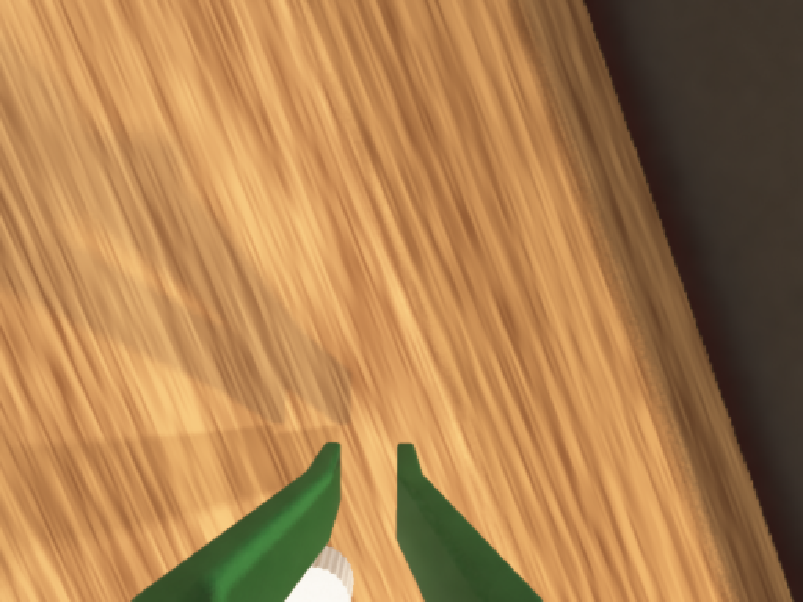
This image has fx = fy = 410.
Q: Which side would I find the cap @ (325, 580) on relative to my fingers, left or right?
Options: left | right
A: left
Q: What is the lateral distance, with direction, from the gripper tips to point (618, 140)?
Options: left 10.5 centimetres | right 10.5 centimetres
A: right 10.5 centimetres
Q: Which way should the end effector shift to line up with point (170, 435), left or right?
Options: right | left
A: left
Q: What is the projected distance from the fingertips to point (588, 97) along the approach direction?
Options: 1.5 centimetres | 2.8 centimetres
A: 2.8 centimetres
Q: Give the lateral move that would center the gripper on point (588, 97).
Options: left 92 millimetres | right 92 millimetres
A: right 92 millimetres
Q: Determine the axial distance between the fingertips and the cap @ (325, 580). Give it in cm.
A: 1.8 centimetres
